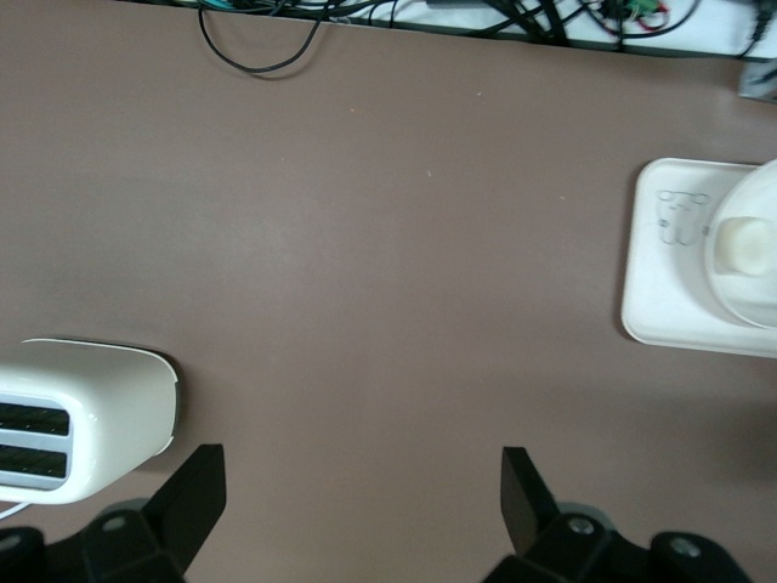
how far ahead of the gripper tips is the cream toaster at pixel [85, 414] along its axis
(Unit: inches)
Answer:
10.6 inches
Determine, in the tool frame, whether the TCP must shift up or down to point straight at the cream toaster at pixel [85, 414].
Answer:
Down
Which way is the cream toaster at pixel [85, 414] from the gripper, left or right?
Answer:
Left
